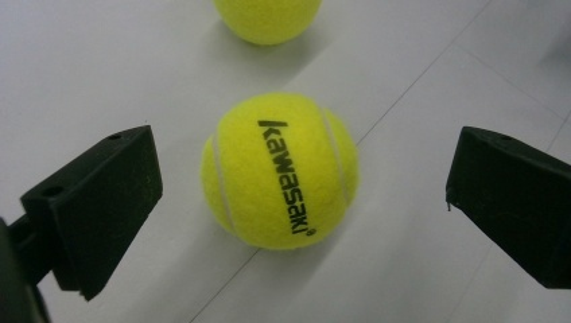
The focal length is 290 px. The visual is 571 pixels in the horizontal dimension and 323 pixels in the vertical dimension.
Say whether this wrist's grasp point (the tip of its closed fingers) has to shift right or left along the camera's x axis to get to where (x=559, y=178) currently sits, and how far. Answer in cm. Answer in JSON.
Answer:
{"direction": "right", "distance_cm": 5.1}

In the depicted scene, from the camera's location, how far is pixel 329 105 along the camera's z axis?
0.182 m

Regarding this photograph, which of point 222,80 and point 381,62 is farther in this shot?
point 381,62

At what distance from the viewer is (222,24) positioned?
0.642 ft

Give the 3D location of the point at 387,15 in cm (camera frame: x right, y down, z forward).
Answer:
(7.6, -10.9, 21.7)

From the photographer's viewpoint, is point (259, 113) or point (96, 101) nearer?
point (259, 113)

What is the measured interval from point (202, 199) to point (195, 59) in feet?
0.296

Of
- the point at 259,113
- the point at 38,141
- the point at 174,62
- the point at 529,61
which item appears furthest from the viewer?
the point at 529,61

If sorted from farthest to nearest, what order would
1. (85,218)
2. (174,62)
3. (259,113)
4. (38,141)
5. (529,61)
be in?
(529,61)
(174,62)
(38,141)
(259,113)
(85,218)

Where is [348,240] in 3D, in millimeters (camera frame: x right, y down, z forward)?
(33, 41, 153)

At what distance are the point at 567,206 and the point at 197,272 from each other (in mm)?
134

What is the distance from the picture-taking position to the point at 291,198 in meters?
0.098

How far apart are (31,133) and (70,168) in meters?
0.123

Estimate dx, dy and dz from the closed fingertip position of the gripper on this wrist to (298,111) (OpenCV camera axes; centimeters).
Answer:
(0.0, -1.4, -0.1)

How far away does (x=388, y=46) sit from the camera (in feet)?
0.677

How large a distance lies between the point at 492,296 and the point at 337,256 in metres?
0.084

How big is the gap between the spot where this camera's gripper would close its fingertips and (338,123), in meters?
0.022

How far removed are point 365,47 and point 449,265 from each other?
14.7 centimetres

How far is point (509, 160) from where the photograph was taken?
6.9 cm

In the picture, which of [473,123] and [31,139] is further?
[473,123]

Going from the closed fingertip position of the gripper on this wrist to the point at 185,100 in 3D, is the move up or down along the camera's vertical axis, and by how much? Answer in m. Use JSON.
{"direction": "up", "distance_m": 0.031}

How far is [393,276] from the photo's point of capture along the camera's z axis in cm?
14.9

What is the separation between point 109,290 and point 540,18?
352mm

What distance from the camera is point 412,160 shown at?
0.573 ft

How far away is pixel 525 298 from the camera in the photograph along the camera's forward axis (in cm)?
15.2

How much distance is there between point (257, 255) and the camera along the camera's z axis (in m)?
0.144

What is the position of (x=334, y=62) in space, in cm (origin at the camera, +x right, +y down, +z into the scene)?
(3.3, -6.6, 19.5)
